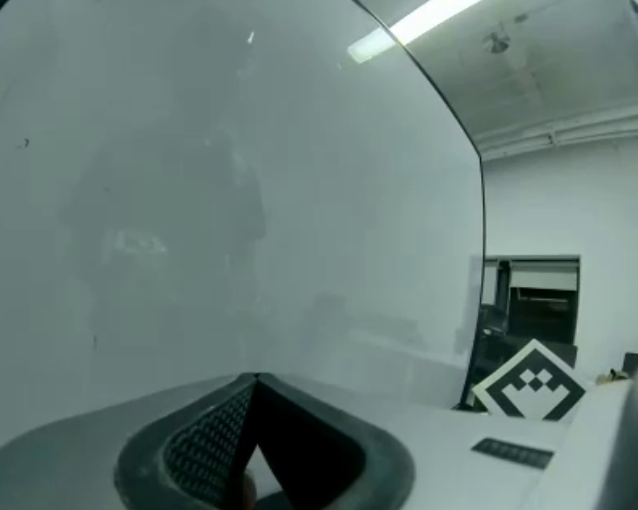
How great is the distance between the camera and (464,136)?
25.05 inches

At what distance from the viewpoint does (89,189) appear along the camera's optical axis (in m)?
0.110

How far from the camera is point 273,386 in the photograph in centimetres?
9.1

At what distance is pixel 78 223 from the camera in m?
0.106

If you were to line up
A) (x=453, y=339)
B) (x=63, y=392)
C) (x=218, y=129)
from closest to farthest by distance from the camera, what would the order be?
(x=63, y=392) → (x=218, y=129) → (x=453, y=339)

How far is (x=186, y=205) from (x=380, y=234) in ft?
0.787

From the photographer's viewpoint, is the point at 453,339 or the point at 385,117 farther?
the point at 453,339

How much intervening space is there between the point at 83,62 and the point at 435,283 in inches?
21.65

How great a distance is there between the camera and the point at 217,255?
17.5 cm

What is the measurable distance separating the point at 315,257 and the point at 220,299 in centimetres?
10.5

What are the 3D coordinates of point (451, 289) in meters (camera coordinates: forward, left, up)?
(0.508, -0.283, -0.072)

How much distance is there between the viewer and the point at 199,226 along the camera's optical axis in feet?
0.541

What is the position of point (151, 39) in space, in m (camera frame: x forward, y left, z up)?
(0.130, 0.127, 0.183)

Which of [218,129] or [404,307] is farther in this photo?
[404,307]

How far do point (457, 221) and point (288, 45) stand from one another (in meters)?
0.485

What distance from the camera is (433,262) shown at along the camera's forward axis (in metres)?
0.436

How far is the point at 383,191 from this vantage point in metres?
0.327

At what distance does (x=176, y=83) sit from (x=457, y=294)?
620 mm

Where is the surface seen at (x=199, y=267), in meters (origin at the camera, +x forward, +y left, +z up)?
(0.165, 0.088, -0.009)

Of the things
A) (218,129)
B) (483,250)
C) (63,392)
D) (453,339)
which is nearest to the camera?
(63,392)

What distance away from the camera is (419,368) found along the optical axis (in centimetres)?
42.3

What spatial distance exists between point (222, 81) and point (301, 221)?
0.149 m
